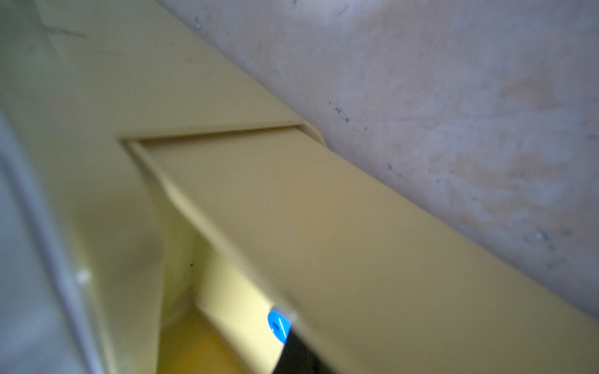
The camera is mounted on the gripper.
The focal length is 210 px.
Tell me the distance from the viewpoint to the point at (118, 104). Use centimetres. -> It's roughly 4.3 cm from the lens.
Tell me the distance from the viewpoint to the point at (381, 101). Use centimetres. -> It's roughly 7.4 cm from the lens.
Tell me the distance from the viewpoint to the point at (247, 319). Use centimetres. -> It's roughly 14.9 cm from the lens.
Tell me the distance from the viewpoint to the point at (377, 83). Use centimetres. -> It's roughly 7.3 cm from the lens.
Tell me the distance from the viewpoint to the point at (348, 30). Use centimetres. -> It's roughly 7.4 cm from the lens.
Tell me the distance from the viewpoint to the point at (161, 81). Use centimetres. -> It's roughly 5.8 cm from the lens.
